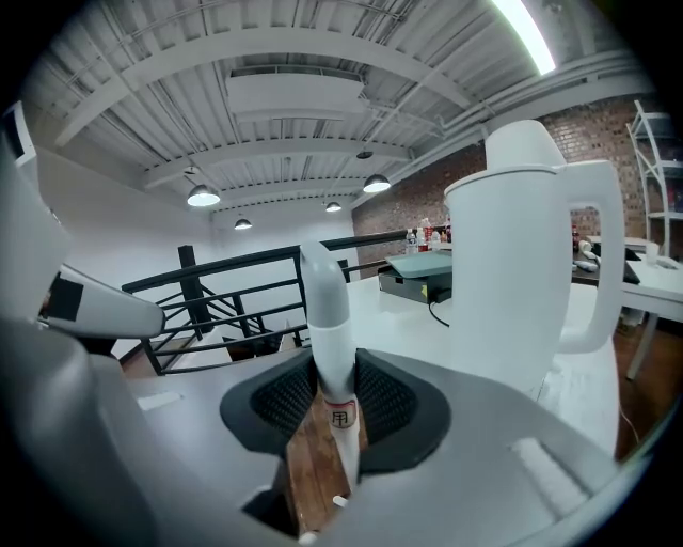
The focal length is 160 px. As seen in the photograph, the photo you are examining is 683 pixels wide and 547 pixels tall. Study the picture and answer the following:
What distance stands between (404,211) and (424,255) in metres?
3.97

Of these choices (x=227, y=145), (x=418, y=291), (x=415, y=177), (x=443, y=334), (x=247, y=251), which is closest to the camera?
(x=443, y=334)

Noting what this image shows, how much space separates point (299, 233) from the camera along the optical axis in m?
6.00

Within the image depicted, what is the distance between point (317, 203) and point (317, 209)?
266 millimetres

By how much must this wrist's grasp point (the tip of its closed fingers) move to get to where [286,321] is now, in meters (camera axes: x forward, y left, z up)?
(4.777, 1.647, -1.579)

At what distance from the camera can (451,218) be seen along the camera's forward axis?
0.508ft

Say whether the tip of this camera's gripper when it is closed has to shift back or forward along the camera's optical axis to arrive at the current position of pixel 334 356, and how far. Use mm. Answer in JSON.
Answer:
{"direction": "back", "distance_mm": 22}

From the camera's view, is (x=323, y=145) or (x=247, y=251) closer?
(x=323, y=145)

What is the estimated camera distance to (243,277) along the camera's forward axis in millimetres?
5028

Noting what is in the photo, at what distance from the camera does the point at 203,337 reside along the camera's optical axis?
1.64 metres

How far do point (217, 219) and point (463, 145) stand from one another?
727.0 cm

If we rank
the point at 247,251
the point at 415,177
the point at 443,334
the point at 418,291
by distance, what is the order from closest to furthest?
the point at 443,334, the point at 418,291, the point at 415,177, the point at 247,251

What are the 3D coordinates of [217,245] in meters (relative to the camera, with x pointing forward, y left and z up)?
(4.993, 4.377, 0.894)

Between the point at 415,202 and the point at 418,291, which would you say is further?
the point at 415,202

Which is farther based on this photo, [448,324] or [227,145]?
[227,145]

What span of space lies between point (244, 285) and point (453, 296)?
5926 millimetres

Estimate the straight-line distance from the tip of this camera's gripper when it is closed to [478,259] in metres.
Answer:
0.15

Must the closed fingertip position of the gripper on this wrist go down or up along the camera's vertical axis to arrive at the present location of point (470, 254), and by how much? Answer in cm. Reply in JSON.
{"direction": "up", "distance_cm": 6.8}

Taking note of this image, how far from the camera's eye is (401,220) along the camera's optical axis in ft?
13.55

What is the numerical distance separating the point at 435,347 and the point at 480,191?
224mm

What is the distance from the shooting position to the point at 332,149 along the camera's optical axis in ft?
8.60

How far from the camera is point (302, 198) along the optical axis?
19.410 feet

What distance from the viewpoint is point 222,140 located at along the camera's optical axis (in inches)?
74.34

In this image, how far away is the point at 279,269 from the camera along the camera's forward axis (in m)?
5.45

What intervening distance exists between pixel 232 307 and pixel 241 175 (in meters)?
3.09

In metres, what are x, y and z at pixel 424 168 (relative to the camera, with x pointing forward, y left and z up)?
(3.038, -1.941, 2.299)

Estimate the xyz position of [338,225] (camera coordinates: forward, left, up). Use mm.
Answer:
(6522, -19, 1819)
